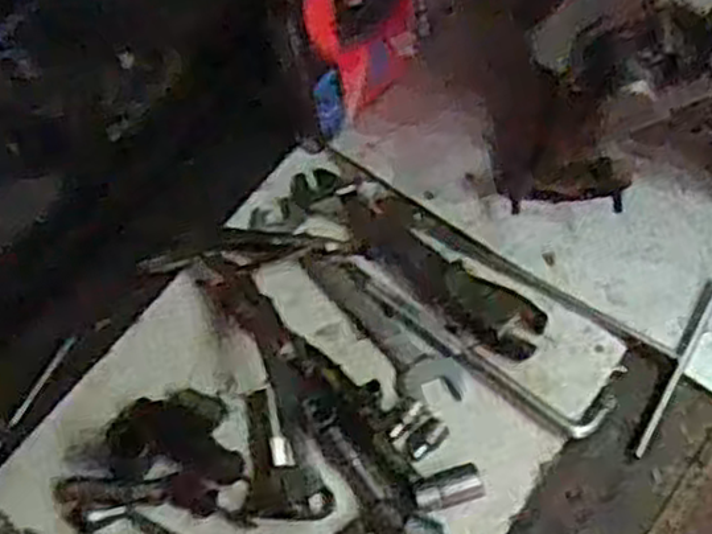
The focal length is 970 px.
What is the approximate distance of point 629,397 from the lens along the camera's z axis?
0.839m

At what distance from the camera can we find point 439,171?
940mm

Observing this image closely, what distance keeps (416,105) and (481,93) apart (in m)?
0.065

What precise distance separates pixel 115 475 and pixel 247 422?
0.114 metres

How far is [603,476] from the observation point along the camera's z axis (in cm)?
81.1

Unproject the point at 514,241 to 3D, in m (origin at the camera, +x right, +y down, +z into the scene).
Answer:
(0.146, -0.024, 0.900)

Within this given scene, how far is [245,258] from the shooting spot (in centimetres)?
83.7

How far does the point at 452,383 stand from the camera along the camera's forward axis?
2.727 feet

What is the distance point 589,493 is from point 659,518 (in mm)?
65

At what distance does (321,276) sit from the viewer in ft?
2.827

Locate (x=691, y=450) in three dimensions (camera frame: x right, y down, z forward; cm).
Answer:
(28.4, 15.5, 83.3)

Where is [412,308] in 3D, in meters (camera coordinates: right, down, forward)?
(0.050, 0.037, 0.862)

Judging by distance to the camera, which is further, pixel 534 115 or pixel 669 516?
pixel 534 115

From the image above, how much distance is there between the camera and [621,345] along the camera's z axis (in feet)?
2.831

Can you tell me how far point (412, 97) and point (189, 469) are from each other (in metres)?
0.431

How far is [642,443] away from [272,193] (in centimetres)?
39.7

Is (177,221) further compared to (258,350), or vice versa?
(177,221)

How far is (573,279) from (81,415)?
1.474 feet

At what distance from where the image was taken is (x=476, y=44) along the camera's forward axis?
943mm

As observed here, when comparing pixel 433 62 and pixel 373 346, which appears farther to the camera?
pixel 433 62

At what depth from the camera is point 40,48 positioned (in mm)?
819
